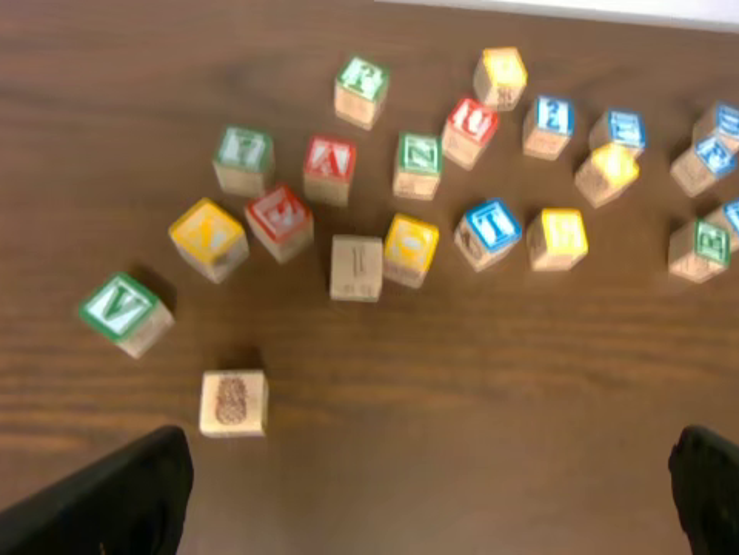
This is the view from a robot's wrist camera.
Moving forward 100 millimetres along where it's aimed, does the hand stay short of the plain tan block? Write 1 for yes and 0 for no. 1
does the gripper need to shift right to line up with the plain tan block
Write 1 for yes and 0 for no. 0
